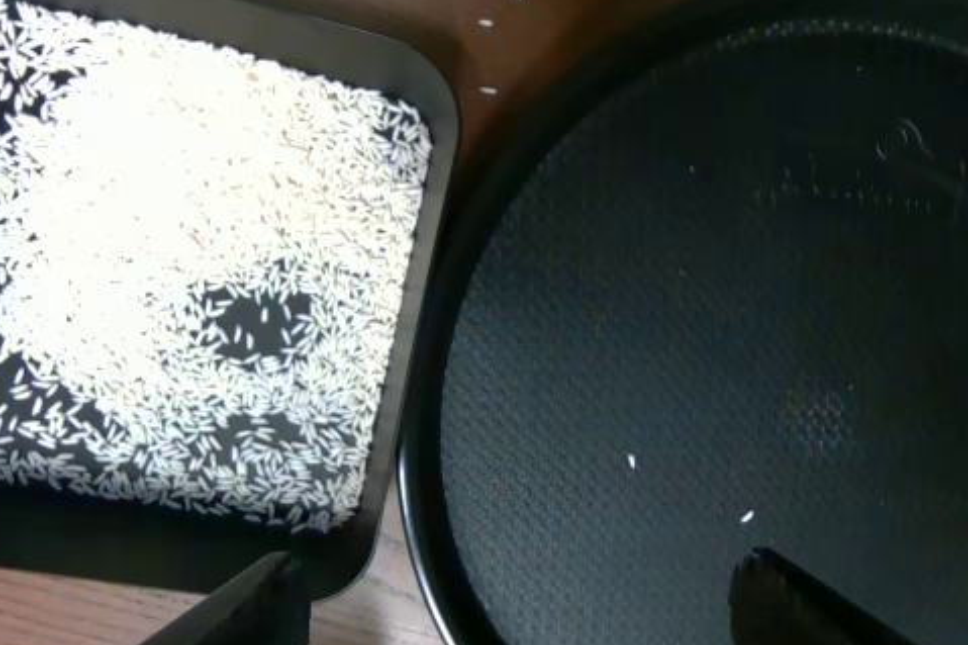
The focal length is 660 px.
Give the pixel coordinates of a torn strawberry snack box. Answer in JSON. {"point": null}
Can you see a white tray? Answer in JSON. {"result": false}
